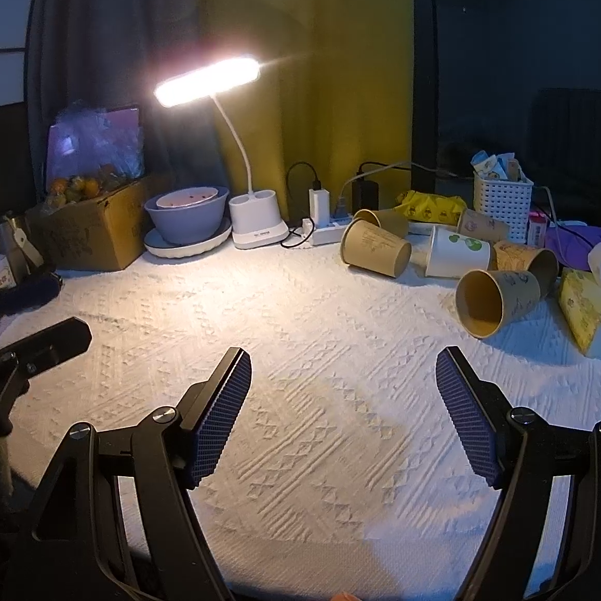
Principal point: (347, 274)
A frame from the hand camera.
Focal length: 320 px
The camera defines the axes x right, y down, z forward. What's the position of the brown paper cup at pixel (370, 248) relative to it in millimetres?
(35, -24, 427)
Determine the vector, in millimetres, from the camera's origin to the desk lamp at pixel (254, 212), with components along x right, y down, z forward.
(-163, -98, 566)
